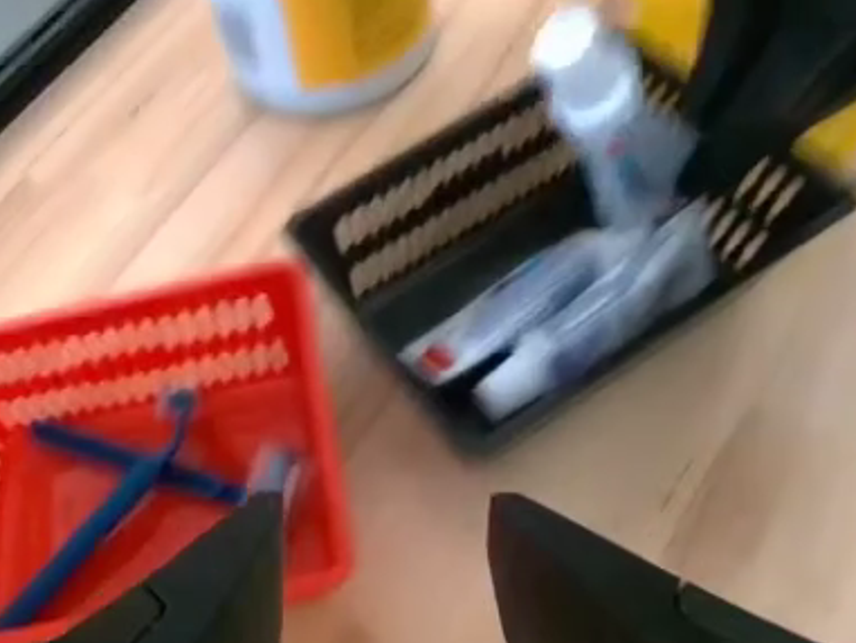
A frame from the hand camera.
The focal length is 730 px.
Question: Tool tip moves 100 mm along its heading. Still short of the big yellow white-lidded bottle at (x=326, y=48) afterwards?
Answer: yes

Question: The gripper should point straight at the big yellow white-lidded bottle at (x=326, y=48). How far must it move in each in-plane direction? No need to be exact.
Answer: 10 mm to the left and 94 mm up.

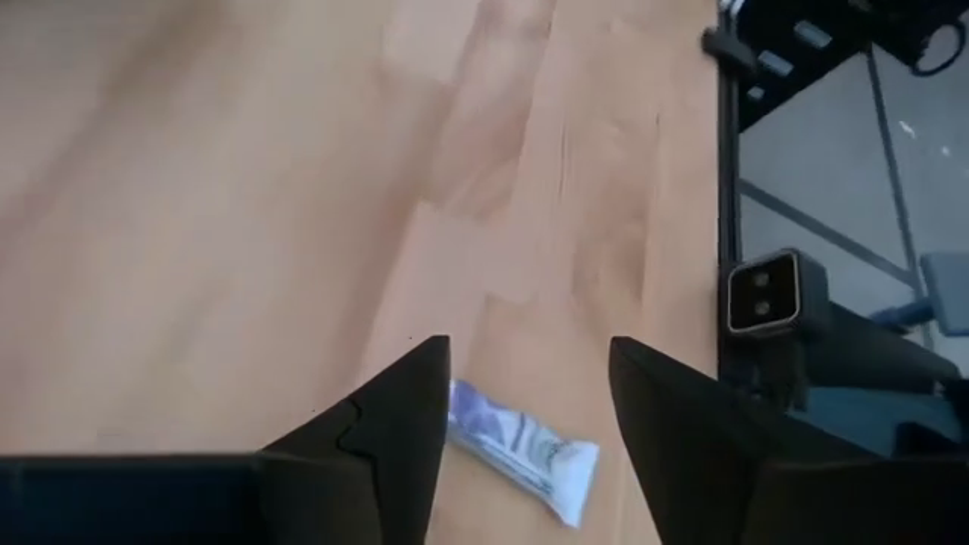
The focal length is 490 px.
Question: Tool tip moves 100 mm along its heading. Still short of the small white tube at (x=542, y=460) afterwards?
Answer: no

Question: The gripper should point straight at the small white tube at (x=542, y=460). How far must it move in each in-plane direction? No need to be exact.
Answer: 13 mm to the right and 90 mm down.

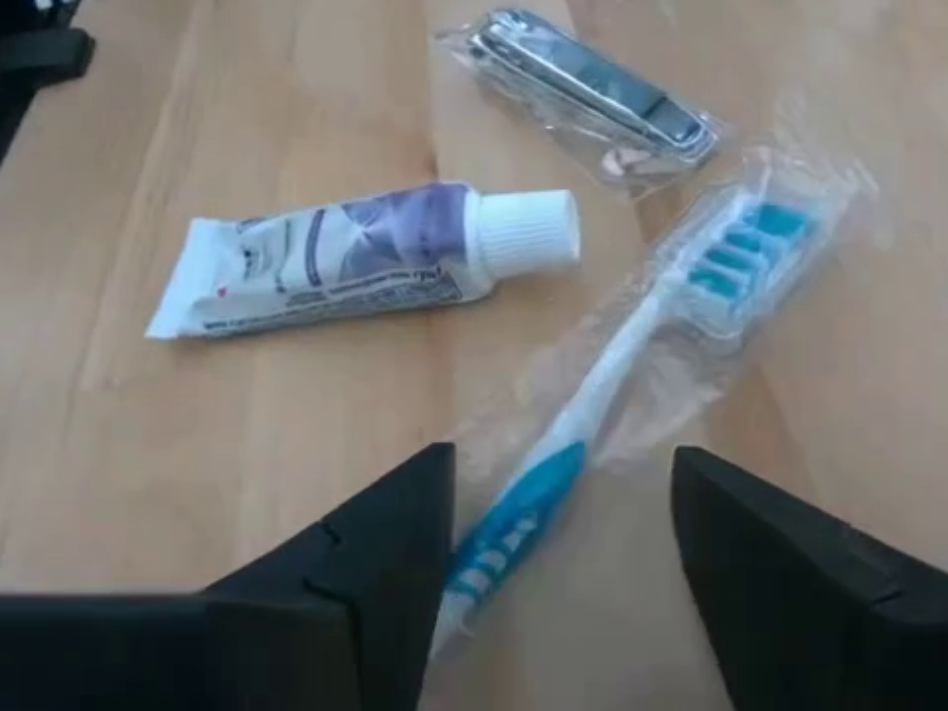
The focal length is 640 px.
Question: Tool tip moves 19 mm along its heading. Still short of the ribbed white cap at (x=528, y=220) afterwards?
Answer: yes

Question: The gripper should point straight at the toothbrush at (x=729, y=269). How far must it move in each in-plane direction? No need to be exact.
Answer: 29 mm to the right and 29 mm up.

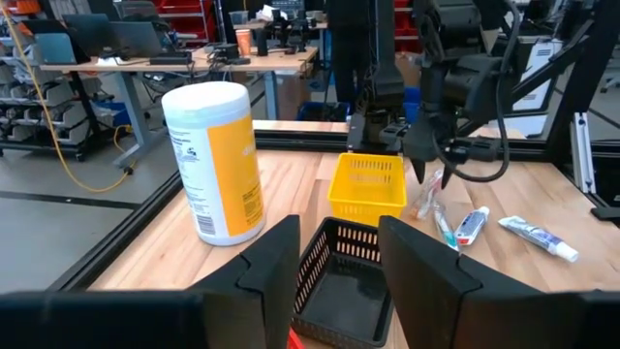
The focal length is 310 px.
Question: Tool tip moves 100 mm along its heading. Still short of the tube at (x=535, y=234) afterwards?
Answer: yes

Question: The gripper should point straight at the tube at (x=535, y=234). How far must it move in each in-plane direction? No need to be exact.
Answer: 299 mm to the right and 166 mm down.

